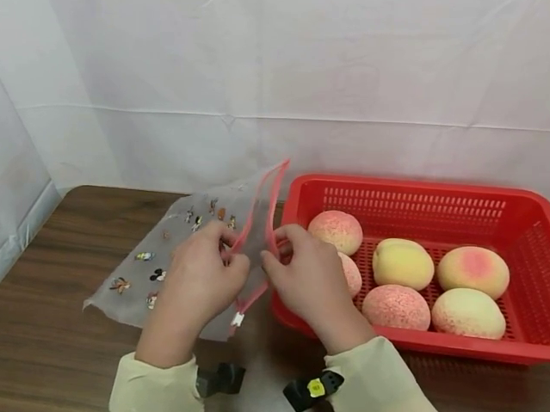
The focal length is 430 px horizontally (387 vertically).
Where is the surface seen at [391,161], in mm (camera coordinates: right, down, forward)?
(179, -77, 674)

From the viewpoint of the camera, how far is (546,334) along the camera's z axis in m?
0.532

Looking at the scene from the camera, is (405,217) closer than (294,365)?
No

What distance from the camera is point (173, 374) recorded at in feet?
1.163

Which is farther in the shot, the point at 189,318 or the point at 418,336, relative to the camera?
the point at 418,336

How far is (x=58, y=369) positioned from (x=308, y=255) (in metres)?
0.349

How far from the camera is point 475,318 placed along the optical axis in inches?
20.11

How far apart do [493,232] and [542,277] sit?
0.350ft

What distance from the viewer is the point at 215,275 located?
390 mm

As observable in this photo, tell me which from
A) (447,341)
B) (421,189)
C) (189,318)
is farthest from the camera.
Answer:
(421,189)

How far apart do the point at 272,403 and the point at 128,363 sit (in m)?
0.215

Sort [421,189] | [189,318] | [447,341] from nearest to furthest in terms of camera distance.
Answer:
[189,318] < [447,341] < [421,189]

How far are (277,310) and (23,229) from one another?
45.0 cm

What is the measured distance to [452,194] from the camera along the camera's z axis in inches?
24.55

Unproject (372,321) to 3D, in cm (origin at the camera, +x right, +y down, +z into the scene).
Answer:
(11.5, 15.1, 52.2)

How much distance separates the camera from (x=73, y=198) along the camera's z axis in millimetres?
746

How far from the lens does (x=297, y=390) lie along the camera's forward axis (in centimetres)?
41.9

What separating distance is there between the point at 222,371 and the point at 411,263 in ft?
0.946

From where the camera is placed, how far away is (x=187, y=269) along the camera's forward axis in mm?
389

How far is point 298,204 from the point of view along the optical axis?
604 millimetres

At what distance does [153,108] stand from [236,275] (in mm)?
343

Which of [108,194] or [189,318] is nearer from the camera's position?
[189,318]

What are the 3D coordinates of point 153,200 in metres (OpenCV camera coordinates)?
(-0.213, -0.010, 0.741)
